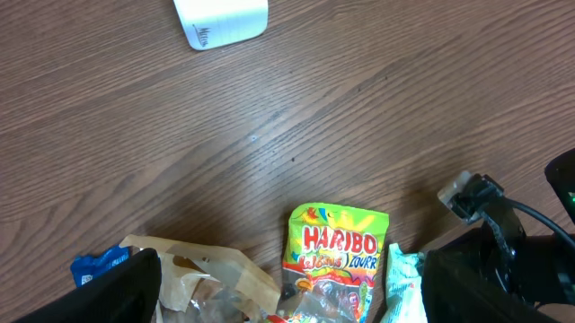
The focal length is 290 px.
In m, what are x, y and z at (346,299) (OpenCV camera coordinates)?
(0.064, 0.151, 0.321)

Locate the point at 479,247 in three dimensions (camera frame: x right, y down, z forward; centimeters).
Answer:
(18.9, 8.4, 28.7)

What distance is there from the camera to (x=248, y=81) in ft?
1.129

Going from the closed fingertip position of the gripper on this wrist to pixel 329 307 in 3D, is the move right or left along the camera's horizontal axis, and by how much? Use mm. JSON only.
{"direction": "right", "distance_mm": 45}

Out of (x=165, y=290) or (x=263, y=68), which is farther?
(x=263, y=68)

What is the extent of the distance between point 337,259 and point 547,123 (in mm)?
359

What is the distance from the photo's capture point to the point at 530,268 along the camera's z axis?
9.82 inches

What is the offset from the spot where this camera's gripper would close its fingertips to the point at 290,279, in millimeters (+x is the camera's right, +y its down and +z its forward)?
(3, 96, 227)

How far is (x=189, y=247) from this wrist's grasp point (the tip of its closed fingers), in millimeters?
214

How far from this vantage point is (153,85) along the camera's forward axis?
1.077 ft

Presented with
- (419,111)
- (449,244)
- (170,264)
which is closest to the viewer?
(170,264)

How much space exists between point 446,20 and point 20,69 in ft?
1.671

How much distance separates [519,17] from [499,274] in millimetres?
357

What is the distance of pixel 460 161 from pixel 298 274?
0.847ft

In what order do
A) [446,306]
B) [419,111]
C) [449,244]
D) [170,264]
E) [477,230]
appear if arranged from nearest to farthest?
[446,306]
[170,264]
[477,230]
[449,244]
[419,111]

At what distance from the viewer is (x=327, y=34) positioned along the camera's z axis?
360 millimetres

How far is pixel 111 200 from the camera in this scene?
1.048 ft

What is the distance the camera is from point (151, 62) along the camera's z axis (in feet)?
1.077

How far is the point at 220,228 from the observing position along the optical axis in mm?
337

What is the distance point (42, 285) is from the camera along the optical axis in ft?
1.009

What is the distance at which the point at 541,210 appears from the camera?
1.318 feet

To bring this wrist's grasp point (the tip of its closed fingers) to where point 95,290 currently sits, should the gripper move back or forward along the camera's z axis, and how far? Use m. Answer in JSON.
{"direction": "back", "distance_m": 0.030}

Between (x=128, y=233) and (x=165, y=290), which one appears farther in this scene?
(x=128, y=233)

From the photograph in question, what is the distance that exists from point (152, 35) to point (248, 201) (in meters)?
0.219

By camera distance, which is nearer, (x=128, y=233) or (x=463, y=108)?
(x=128, y=233)

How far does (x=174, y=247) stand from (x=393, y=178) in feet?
0.870

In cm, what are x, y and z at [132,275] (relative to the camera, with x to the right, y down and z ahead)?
(-4.2, 3.0, 7.7)
